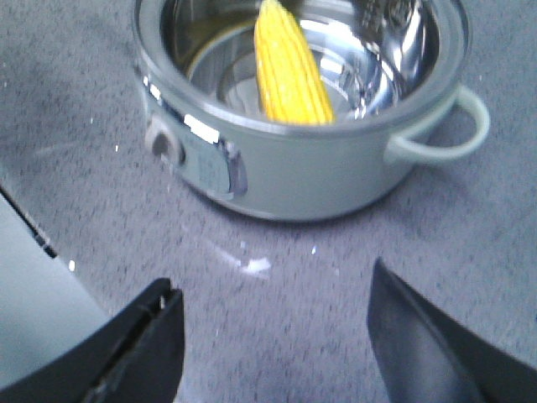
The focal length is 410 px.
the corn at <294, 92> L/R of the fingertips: right
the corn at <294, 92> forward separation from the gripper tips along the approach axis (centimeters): 21.6
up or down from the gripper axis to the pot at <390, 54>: up
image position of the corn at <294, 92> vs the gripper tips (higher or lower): higher
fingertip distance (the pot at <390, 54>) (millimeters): 311
